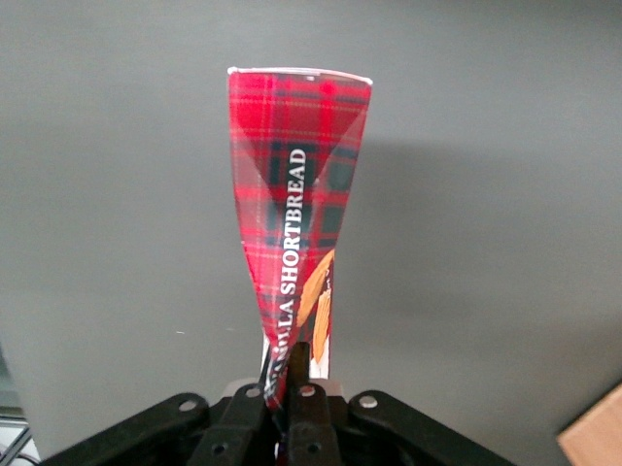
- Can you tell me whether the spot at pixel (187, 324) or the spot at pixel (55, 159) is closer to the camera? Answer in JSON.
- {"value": "spot at pixel (55, 159)"}
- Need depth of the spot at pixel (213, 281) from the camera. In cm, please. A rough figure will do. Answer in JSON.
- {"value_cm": 57}
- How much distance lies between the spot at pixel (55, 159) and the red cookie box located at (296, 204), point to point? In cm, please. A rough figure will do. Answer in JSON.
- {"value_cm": 53}
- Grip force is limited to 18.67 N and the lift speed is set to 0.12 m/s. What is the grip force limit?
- The grip force limit is 18.67 N.
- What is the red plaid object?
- A shortbread package.
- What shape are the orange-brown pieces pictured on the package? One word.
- Elongated
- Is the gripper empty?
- No, it is holding a red plaid package.
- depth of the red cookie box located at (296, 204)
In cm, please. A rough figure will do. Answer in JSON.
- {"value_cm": 10}
